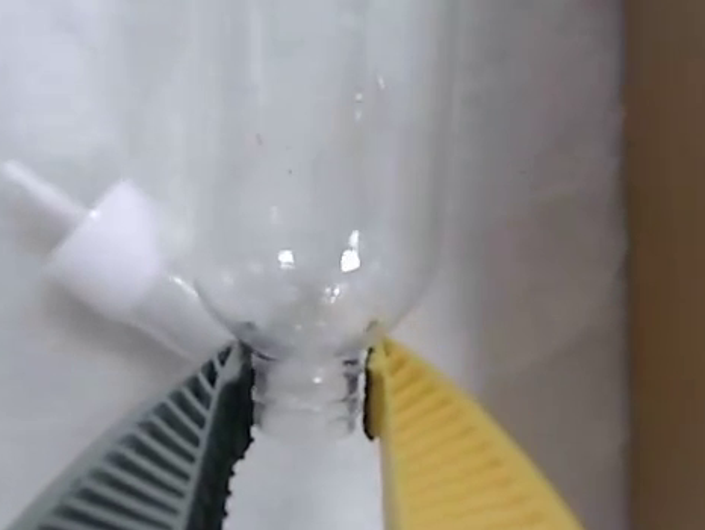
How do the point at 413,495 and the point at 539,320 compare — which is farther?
the point at 539,320

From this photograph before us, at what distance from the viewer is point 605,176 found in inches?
5.82

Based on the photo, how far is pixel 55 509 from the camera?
0.088 metres

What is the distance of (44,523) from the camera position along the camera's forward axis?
0.086 meters

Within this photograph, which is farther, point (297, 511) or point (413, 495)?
point (297, 511)

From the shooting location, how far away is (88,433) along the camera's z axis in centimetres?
14.9

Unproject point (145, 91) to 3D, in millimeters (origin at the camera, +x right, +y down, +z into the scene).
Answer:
(-44, -37, 142)

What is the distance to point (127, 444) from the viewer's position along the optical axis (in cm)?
10.0

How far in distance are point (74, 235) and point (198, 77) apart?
0.042 metres

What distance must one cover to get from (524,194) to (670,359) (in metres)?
0.044

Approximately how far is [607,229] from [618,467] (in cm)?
5.2

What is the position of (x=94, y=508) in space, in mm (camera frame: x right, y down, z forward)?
(-34, 32, 88)

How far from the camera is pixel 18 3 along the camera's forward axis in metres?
0.140

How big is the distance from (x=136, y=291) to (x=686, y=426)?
112 millimetres

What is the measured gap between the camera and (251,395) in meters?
0.125

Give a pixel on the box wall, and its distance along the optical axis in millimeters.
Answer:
(701, 256), 125 millimeters

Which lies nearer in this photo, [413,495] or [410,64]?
[413,495]

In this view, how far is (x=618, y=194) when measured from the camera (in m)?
0.149
